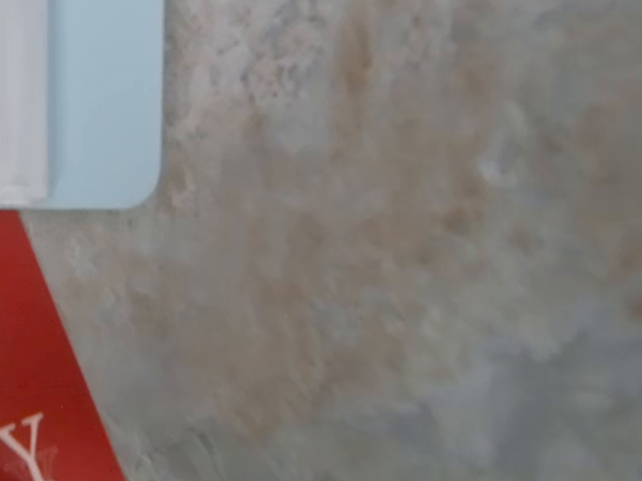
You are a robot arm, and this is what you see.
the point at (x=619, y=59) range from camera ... 111 mm
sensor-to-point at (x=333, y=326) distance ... 108 mm
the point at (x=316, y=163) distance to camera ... 105 mm
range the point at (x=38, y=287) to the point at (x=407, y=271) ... 60 mm
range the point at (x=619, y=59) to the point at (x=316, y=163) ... 41 mm
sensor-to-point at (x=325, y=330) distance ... 108 mm
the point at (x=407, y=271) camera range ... 109 mm
